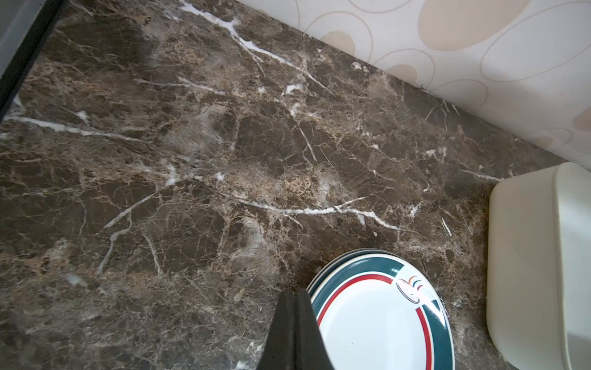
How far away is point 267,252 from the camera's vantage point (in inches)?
8.24

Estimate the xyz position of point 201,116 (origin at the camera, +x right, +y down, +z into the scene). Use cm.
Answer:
(-9.4, -6.6, 21.3)

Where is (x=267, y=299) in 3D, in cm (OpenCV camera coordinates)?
(-2.5, 10.4, 20.2)

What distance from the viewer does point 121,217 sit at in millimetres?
178

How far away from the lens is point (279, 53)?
0.835 feet

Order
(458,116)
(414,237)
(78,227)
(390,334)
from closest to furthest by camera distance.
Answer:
(78,227) → (390,334) → (414,237) → (458,116)

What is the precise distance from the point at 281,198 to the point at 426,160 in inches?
8.76

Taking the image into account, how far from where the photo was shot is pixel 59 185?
169mm

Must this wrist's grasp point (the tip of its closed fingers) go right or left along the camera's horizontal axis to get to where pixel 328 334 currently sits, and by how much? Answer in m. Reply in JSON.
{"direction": "right", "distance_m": 0.035}

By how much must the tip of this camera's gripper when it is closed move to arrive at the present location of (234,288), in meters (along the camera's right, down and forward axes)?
(-0.054, 0.040, 0.101)

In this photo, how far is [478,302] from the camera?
0.924 feet

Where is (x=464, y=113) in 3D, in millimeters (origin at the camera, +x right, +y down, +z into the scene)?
(282, -111, 341)

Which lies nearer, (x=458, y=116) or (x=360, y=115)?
(x=360, y=115)

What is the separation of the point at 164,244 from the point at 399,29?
35.5 centimetres

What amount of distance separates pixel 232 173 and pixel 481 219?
1.200 feet

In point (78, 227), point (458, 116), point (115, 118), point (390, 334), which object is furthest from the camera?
point (458, 116)

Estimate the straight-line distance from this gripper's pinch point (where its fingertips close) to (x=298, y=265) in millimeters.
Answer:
126

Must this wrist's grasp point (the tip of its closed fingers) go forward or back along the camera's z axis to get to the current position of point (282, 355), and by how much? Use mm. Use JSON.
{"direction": "back", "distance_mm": 34}

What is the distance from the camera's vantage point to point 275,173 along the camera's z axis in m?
0.226

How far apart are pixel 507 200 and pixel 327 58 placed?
314 millimetres

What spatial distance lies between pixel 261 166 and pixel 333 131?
3.98 inches

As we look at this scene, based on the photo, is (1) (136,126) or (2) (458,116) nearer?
(1) (136,126)

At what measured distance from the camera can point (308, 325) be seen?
71 millimetres

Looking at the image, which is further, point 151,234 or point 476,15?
point 476,15

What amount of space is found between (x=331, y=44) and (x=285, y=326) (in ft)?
1.064

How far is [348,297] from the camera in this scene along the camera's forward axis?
0.694ft

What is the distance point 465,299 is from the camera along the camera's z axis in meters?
0.276
